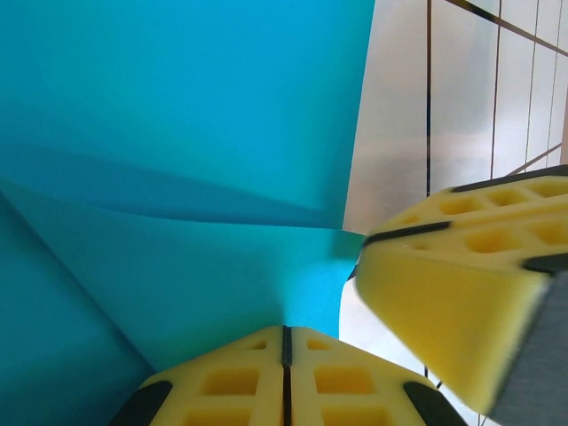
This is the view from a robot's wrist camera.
farther target (the spot at (x=402, y=195), the spot at (x=103, y=48)) ... the spot at (x=402, y=195)
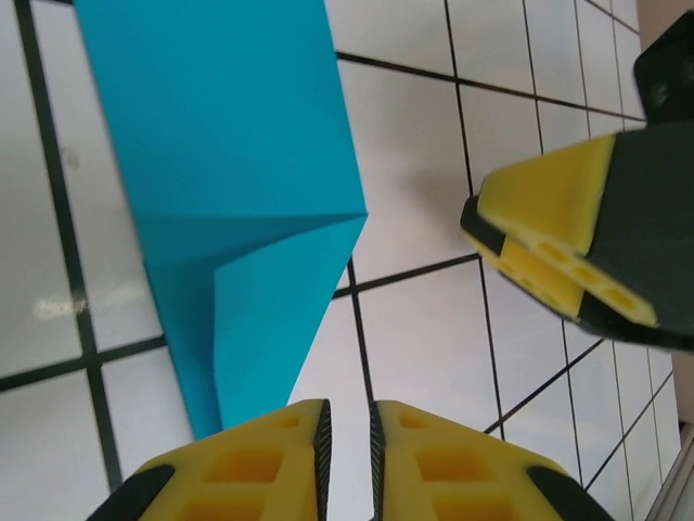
farther target (the spot at (x=66, y=497), the spot at (x=514, y=268)) ... the spot at (x=514, y=268)
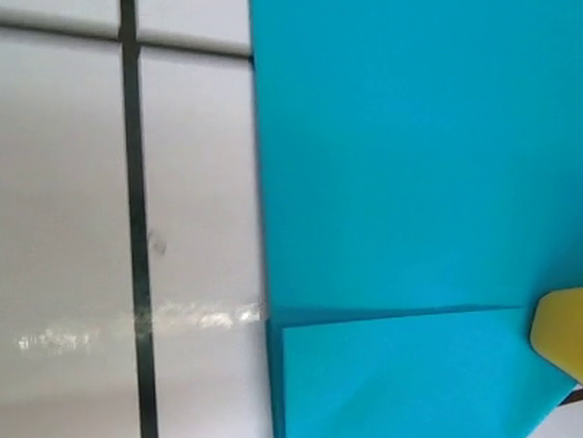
farther target (the spot at (x=34, y=44), the spot at (x=534, y=390)) ... the spot at (x=534, y=390)
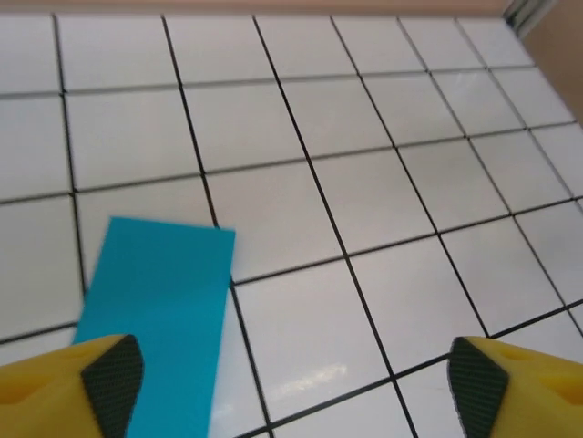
farther target (the spot at (x=166, y=207), the spot at (x=240, y=122)) ... the spot at (x=240, y=122)
